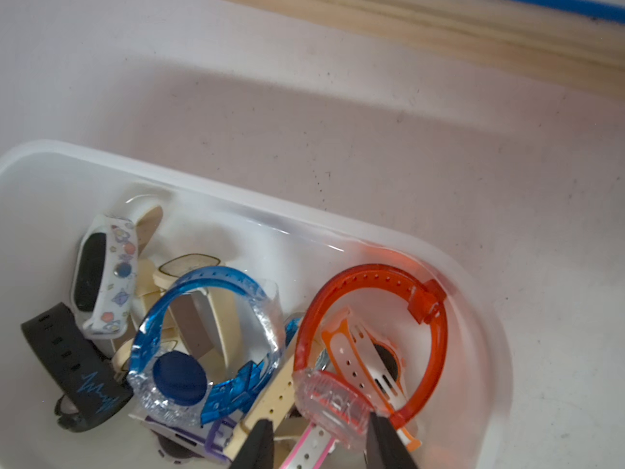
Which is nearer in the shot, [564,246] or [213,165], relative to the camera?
[564,246]

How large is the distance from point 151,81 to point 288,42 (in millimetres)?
89

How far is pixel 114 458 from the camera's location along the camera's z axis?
17.7cm

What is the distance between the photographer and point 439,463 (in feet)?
0.563

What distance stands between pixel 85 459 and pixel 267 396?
0.370ft

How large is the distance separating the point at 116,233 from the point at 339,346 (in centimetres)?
13.3

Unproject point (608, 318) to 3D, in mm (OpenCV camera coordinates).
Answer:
(144, 38, 150)

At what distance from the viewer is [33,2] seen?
9.08 inches

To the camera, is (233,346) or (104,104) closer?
(233,346)

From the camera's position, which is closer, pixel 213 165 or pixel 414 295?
pixel 414 295

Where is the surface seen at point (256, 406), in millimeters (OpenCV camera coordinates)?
(-26, 76, 151)

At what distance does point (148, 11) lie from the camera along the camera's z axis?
207 millimetres

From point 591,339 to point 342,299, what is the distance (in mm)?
124

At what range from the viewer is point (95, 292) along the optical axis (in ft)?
0.596

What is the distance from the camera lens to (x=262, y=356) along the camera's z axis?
0.178 meters

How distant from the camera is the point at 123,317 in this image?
0.179 metres

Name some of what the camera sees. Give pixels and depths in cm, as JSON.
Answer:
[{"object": "orange watch", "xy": [328, 400], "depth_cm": 13.3}, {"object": "storage box", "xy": [21, 223], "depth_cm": 19.0}]

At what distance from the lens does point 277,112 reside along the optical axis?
0.613 ft
